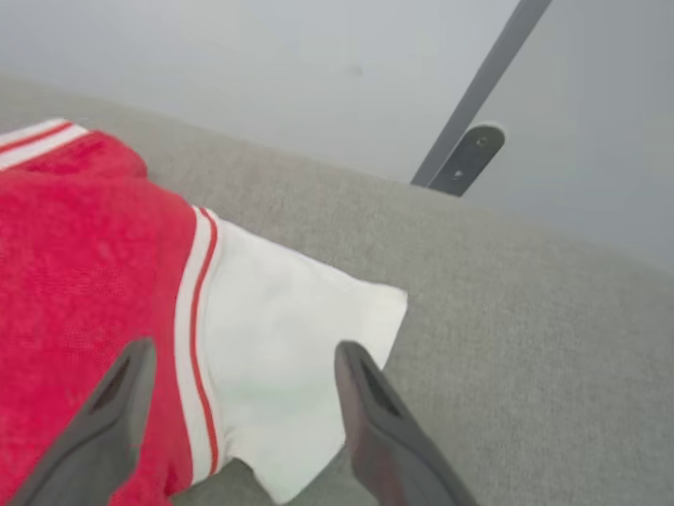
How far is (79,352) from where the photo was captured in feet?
0.540

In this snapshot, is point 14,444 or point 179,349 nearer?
point 14,444

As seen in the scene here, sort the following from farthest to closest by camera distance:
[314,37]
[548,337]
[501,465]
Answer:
[314,37] > [548,337] > [501,465]

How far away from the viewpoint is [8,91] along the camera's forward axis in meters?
0.287

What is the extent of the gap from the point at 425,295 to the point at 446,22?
0.262 metres

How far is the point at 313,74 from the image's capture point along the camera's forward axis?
18.70 inches

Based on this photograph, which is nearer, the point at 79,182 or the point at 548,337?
the point at 79,182

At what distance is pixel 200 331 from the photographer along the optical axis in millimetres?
207

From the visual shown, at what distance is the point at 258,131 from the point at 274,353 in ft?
1.224

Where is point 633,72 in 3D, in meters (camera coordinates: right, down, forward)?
(0.262, -0.162, 0.472)

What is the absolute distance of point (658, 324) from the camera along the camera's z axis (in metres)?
0.348

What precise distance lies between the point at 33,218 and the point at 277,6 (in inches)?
12.96

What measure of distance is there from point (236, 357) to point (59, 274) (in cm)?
9.0

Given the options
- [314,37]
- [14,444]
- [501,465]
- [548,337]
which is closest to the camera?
[14,444]

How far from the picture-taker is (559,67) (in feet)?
1.556

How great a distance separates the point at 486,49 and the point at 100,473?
0.465 metres

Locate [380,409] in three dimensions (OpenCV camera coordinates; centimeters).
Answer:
(0.8, 2.9, 8.7)

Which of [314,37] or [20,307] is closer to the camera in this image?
[20,307]

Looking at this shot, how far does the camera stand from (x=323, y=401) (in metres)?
0.225

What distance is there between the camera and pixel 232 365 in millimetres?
213

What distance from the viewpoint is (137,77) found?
0.482 meters

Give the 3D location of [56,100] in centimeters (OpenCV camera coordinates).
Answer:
(-19.8, -11.1, 29.7)

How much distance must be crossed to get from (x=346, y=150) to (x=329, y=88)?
8.8 centimetres
